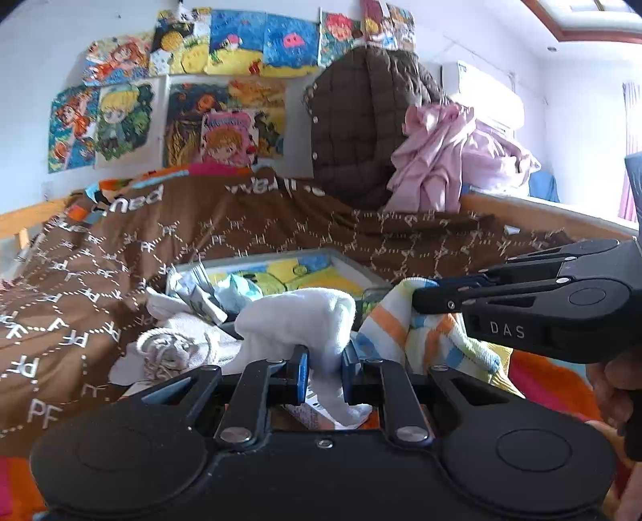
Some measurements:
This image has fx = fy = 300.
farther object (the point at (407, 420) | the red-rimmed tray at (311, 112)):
Not found.
pixel of the brown quilt:
(100, 280)
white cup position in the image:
Not in this picture.
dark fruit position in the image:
Not found.
distance between the point at (188, 92) and the brown jacket at (361, 128) (cm):
74
